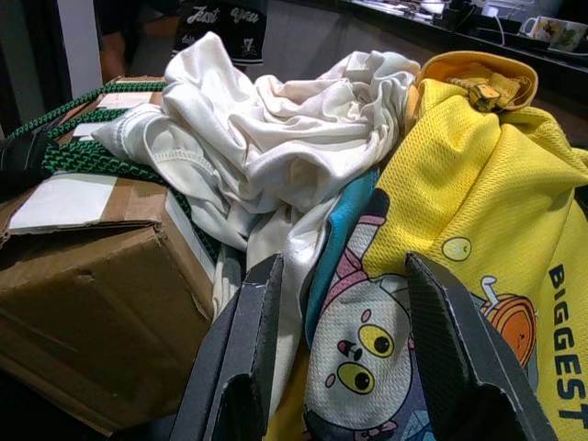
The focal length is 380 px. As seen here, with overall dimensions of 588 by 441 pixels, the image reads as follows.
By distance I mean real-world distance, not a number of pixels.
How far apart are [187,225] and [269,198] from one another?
0.143 ft

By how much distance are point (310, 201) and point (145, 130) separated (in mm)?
85

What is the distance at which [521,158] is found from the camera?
14.8 centimetres

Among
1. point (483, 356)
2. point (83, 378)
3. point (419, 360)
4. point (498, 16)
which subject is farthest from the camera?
point (498, 16)

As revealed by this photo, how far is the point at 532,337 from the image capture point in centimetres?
13.9

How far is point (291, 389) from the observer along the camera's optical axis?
16.0 centimetres

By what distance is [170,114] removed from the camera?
0.19 m

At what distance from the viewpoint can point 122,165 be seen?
0.18 m

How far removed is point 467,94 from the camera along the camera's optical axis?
0.17 meters

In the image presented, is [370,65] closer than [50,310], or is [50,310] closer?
[50,310]

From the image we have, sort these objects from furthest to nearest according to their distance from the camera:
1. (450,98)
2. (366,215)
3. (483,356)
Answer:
(450,98) → (366,215) → (483,356)

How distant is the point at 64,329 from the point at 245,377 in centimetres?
13.9

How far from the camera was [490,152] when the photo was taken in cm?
15.3

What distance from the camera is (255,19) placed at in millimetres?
1086

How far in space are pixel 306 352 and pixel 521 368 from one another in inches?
4.16

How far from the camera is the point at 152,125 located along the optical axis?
0.18 metres

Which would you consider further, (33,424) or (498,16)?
(498,16)

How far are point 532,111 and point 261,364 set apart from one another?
165mm

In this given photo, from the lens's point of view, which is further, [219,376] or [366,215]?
[366,215]

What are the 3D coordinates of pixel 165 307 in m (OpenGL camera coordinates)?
(-0.062, -0.042, -0.177)

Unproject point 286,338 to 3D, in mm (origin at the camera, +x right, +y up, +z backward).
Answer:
(-5, -53, -165)

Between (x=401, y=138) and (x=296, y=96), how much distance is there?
3.97 inches

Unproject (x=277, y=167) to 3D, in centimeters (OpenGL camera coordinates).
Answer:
(-0.9, 2.3, -17.3)
